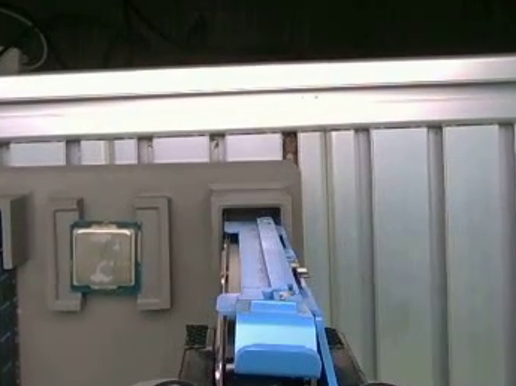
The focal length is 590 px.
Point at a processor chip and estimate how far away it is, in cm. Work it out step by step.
Pixel: (103, 250)
Opposite edges: (104, 223), (104, 289)
Apparent size = 289 - 223 = 66 px
Actual size ≈ 3.5 cm
Depth = focal length * actual size / apparent size = 590 * 3.5 / 66 = 31.3 cm
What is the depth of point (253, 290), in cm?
15.6
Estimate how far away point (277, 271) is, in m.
0.176
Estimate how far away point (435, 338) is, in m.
0.328
